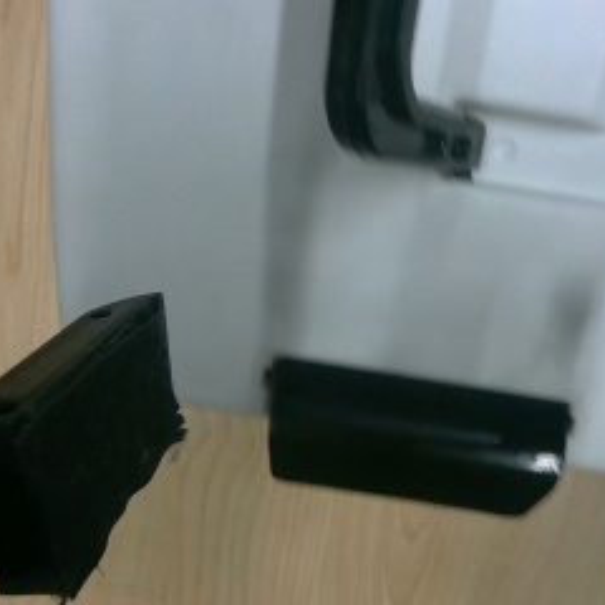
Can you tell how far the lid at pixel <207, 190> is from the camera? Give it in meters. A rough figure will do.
0.12 meters, roughly.
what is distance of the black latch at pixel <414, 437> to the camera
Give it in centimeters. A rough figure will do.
The depth is 12 centimeters.
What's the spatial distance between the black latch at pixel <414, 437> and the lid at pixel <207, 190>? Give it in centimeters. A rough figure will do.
About 7 centimeters apart.
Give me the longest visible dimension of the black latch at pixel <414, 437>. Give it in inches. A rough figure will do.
I'd guess 3 inches.
